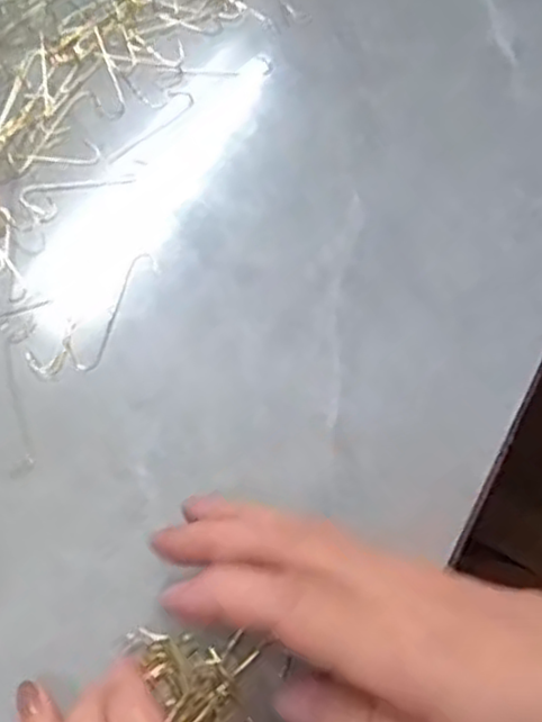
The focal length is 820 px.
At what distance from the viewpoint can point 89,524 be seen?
1.060 ft

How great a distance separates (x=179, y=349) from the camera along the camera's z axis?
13.99 inches

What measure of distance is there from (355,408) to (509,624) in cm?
11.3

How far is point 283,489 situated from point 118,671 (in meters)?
0.093

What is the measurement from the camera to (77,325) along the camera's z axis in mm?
354

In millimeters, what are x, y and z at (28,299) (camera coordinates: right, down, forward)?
(-107, -27, 359)

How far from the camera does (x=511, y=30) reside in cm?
45.1

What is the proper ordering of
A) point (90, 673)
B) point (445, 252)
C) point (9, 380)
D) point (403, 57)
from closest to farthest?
point (90, 673) → point (9, 380) → point (445, 252) → point (403, 57)

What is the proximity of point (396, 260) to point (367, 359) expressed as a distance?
5.5 centimetres

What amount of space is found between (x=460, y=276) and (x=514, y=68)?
142 mm

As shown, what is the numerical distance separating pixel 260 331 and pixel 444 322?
83 millimetres

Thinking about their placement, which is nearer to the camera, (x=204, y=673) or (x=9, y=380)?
(x=204, y=673)

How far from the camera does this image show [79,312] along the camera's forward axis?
14.09 inches

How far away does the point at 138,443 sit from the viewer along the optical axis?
0.336 meters

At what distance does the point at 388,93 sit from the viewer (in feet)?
1.396

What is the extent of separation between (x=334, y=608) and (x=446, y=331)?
0.512ft

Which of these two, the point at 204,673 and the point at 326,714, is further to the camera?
the point at 204,673

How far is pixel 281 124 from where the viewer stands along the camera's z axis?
41.5cm

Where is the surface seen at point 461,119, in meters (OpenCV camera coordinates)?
(0.098, -0.125, 0.420)

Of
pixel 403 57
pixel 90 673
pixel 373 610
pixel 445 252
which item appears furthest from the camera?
pixel 403 57

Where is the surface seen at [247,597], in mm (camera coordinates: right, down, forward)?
(-7, 73, 259)

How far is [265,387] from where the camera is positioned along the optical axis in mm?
354
